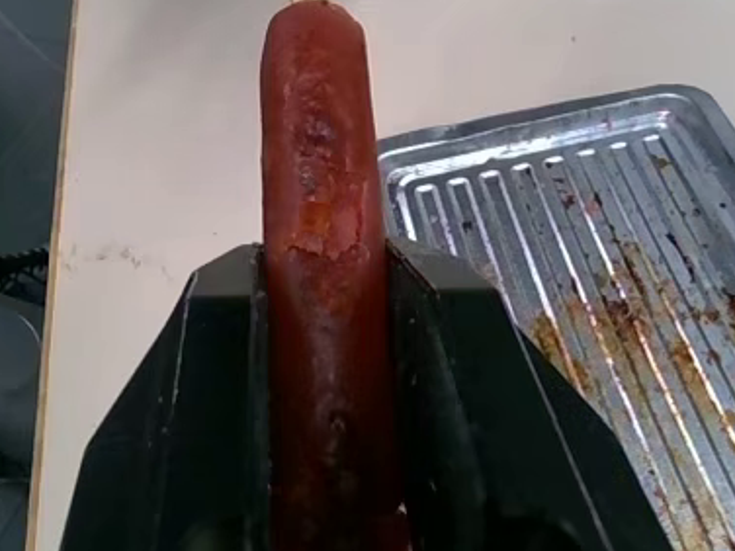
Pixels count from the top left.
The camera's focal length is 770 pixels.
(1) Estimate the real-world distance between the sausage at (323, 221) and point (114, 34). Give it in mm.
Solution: It's about 327 millimeters.
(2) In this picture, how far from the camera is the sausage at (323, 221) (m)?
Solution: 0.089 meters or so.
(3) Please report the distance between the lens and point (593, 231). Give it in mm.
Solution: About 273 millimeters from the camera.
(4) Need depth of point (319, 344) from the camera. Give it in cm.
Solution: Maybe 8.3 centimeters.
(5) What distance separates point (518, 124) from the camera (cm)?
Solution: That's 29.0 centimeters.
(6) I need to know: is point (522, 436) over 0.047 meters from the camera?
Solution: yep
